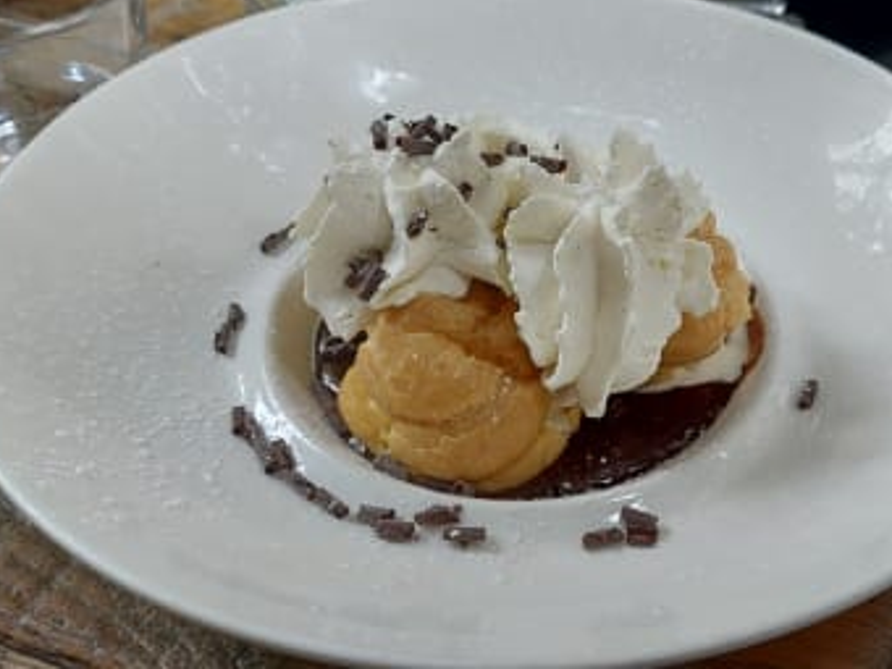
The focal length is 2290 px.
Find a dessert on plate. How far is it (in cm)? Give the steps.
Location: (520, 305)
Endpoints: (305, 258), (751, 358)
Size in the image = √((751 - 305)² + (358 - 258)²) = 457 px
Real size ≈ 11.4 cm
Depth = focal length × real size / size in the image = 2290 × 11.4 / 457 = 57.1 cm
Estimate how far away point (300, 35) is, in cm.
67.4
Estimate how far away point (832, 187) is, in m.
0.642
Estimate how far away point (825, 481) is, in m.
0.542
